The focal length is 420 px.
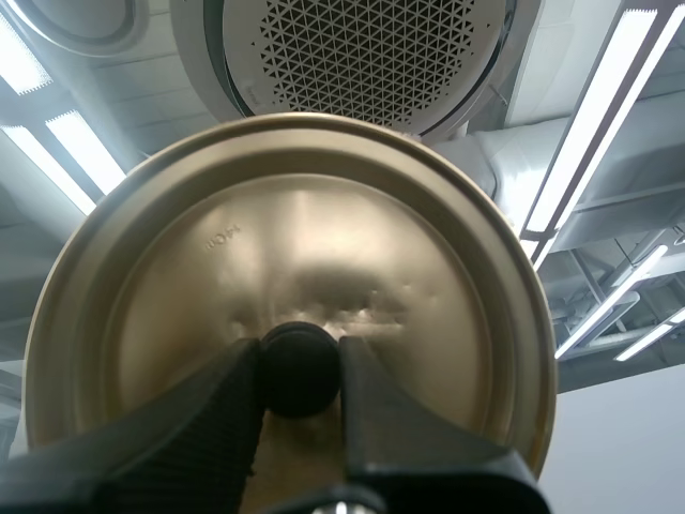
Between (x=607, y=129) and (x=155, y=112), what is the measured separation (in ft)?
5.785

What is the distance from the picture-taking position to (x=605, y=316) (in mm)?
2631

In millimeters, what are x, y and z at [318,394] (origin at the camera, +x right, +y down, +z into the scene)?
(-10, 42, 126)

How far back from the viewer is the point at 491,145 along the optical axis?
168.6cm

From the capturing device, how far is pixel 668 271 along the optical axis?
2290mm

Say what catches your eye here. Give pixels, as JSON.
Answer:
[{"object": "gold lid", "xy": [353, 257]}]

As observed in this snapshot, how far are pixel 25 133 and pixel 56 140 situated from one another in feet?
0.221

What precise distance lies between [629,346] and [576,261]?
861 mm

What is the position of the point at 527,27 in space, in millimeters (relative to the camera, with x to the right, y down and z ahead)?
(436, -563, 1014)

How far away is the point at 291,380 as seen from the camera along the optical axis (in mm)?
126

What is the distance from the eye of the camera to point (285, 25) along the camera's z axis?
0.889 m

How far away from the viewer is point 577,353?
3.089m

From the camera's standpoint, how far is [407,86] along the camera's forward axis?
1.044 meters

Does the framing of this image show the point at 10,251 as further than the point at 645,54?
Yes

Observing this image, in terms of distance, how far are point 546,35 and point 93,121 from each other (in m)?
1.464

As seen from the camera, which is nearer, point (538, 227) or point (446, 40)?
point (446, 40)

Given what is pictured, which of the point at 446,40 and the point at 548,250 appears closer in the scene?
the point at 446,40

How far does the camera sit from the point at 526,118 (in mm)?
1715
